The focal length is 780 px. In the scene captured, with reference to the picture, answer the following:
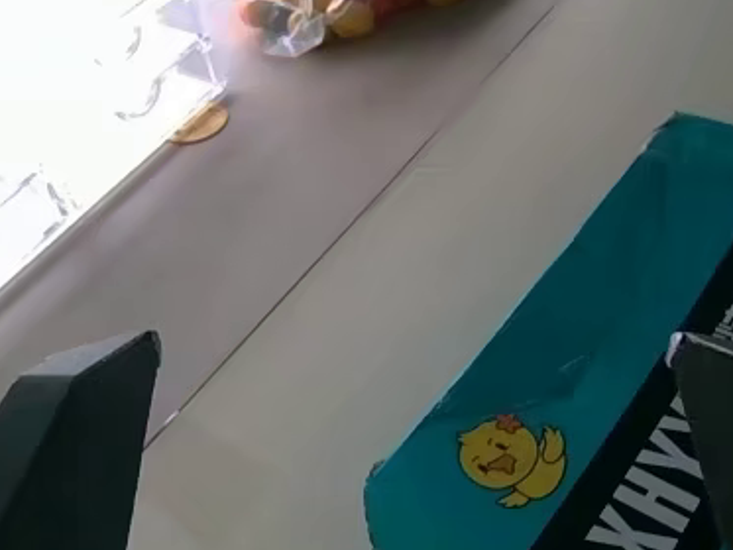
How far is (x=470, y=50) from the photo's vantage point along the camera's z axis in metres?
0.535

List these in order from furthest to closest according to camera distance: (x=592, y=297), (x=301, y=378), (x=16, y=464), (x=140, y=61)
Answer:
(x=140, y=61)
(x=301, y=378)
(x=592, y=297)
(x=16, y=464)

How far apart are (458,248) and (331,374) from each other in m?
0.100

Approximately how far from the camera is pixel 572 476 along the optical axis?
0.762 ft

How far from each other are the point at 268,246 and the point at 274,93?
0.143m

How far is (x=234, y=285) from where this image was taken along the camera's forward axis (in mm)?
428

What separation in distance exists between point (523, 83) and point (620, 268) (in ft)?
0.820

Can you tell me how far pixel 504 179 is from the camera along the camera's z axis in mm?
450

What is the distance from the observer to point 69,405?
73 millimetres

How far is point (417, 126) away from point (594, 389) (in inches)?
10.80

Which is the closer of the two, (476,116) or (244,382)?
(244,382)

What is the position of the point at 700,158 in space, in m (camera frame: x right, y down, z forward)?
(0.135, -0.047, 0.316)

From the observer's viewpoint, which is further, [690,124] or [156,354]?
[690,124]

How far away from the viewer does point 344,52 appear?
1.815ft

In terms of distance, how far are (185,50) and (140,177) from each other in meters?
0.086

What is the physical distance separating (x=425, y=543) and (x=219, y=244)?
264 millimetres

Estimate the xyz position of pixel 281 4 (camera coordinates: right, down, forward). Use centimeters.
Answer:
(-5.9, -18.7, 54.5)

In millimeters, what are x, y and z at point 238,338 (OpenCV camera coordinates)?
(-67, 34, 404)

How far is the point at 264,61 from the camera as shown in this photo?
56.1 cm

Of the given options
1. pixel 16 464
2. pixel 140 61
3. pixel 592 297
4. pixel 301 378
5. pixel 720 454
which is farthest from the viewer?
pixel 140 61

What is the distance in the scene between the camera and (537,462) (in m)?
0.237

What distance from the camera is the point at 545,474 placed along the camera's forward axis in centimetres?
23.4

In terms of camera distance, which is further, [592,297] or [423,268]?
[423,268]
